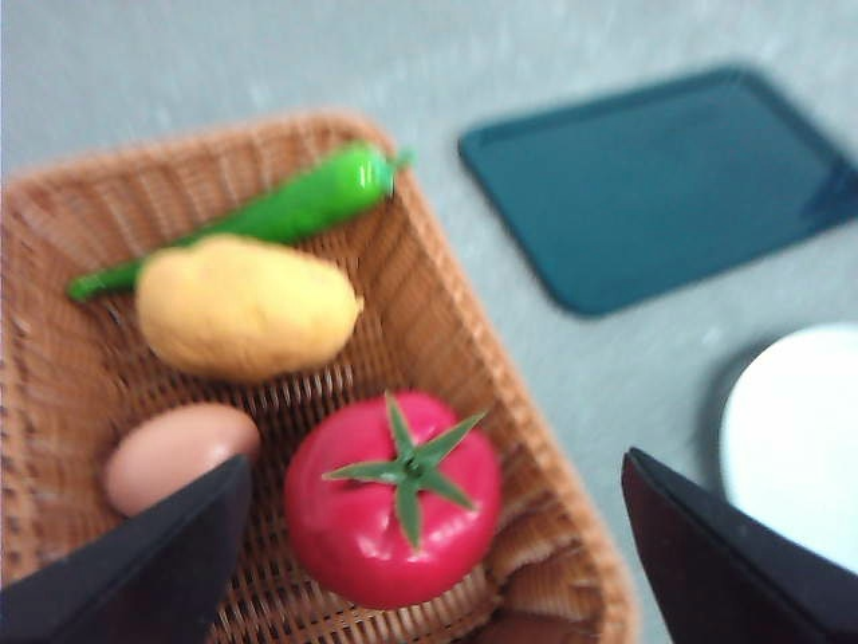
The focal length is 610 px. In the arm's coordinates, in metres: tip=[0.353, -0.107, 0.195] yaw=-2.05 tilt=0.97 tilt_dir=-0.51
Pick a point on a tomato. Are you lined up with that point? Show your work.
Tomato: at (393, 499)
Spot straight below the gripper: (428, 583)
Error right in the picture: about -0.012 m
Error up in the picture: about 0.024 m
Picture right, in the arm's axes = (cos(yaw), sin(yaw)) = (cos(-2.05), sin(-2.05)) = (-0.461, -0.887)
Picture up, in the arm's axes = (-sin(yaw), cos(yaw)) = (0.887, -0.461)
Move = error right * picture right + error up * picture up = -0.012 * (-0.461, -0.887) + 0.024 * (0.887, -0.461) = (0.027, 0.000) m
Target = tip + move = (0.353, -0.107) + (0.027, 0.000) = (0.380, -0.107) m
Length of the move = sqrt(0.027^2 + 0.000^2) = 0.027 m
Lined up (within 0.02 m)? 0.027 >= 0.02, so no
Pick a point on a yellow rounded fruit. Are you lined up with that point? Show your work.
Yellow rounded fruit: at (241, 306)
Spot straight below the gripper: (428, 583)
Error right in the picture: about -0.079 m
Error up in the picture: about 0.106 m
Picture right, in the arm's axes = (cos(yaw), sin(yaw)) = (cos(-2.05), sin(-2.05)) = (-0.461, -0.887)
Picture up, in the arm's axes = (-sin(yaw), cos(yaw)) = (0.887, -0.461)
Move = error right * picture right + error up * picture up = -0.079 * (-0.461, -0.887) + 0.106 * (0.887, -0.461) = (0.130, 0.021) m
Target = tip + move = (0.353, -0.107) + (0.130, 0.021) = (0.483, -0.086) m
Length of the move = sqrt(0.130^2 + 0.021^2) = 0.132 m
Lined up (within 0.02 m)? 0.132 >= 0.02, so no
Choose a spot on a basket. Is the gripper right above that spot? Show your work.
Basket: at (443, 309)
Spot straight below the gripper: (428, 583)
Error right in the picture: about 0.006 m
Error up in the picture: about 0.118 m
Picture right, in the arm's axes = (cos(yaw), sin(yaw)) = (cos(-2.05), sin(-2.05)) = (-0.461, -0.887)
Picture up, in the arm's axes = (-sin(yaw), cos(yaw)) = (0.887, -0.461)
Move = error right * picture right + error up * picture up = 0.006 * (-0.461, -0.887) + 0.118 * (0.887, -0.461) = (0.102, -0.060) m
Target = tip + move = (0.353, -0.107) + (0.102, -0.060) = (0.455, -0.167) m
Length of the move = sqrt(0.102^2 + (-0.060)^2) = 0.118 m
Lined up (within 0.02 m)? 0.118 >= 0.02, so no
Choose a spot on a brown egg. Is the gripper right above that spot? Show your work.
Brown egg: at (174, 454)
Spot straight below the gripper: (428, 583)
Error right in the picture: about -0.099 m
Error up in the picture: about 0.050 m
Picture right, in the arm's axes = (cos(yaw), sin(yaw)) = (cos(-2.05), sin(-2.05)) = (-0.461, -0.887)
Picture up, in the arm's axes = (-sin(yaw), cos(yaw)) = (0.887, -0.461)
Move = error right * picture right + error up * picture up = -0.099 * (-0.461, -0.887) + 0.050 * (0.887, -0.461) = (0.090, 0.065) m
Target = tip + move = (0.353, -0.107) + (0.090, 0.065) = (0.443, -0.042) m
Length of the move = sqrt(0.090^2 + 0.065^2) = 0.111 m
Lined up (within 0.02 m)? 0.111 >= 0.02, so no
